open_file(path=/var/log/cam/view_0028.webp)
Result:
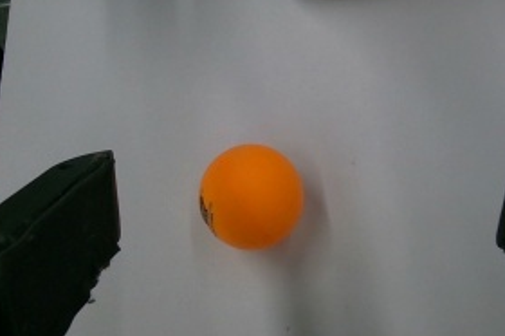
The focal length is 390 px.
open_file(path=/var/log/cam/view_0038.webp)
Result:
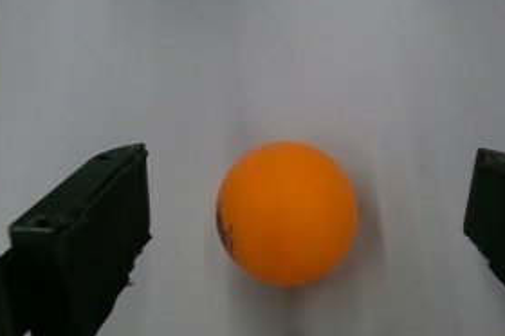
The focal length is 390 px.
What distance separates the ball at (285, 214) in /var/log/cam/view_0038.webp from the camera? About 3.9 inches.
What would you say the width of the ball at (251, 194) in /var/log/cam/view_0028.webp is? Maybe 1.5 inches.
